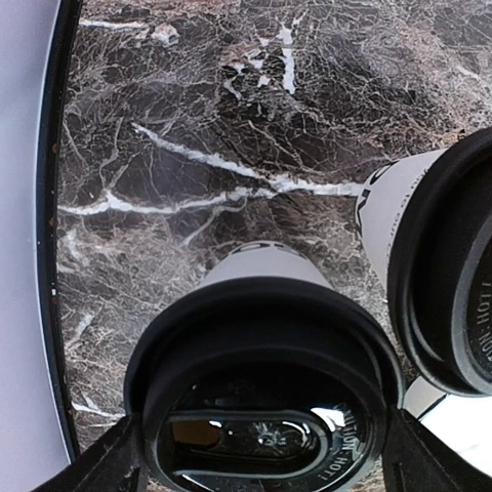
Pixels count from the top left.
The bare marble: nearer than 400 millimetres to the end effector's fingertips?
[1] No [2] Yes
2
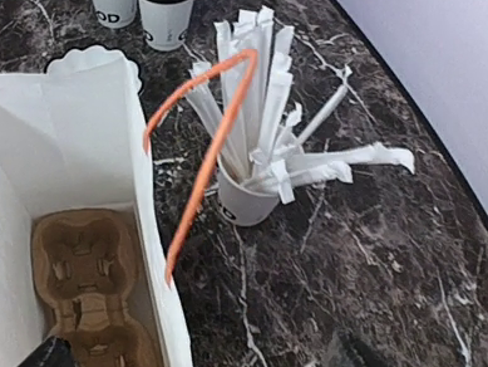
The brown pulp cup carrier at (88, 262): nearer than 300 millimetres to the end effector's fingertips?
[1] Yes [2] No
2
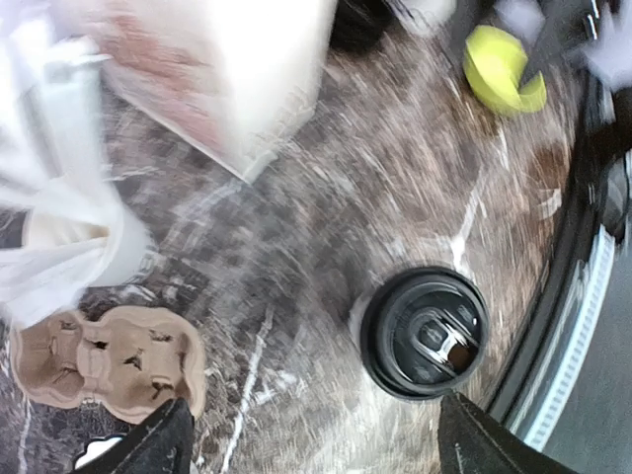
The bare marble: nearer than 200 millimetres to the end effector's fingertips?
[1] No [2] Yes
1
